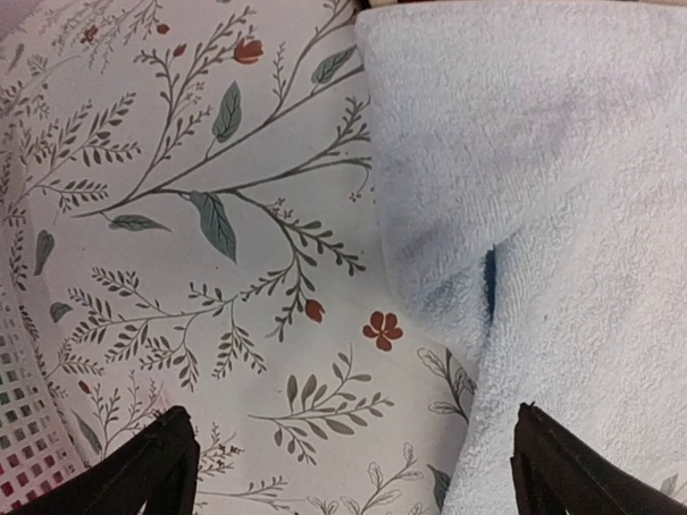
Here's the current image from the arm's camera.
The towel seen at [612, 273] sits 0.153 meters from the camera.
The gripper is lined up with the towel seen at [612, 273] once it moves 0.120 meters right and 0.006 meters up.
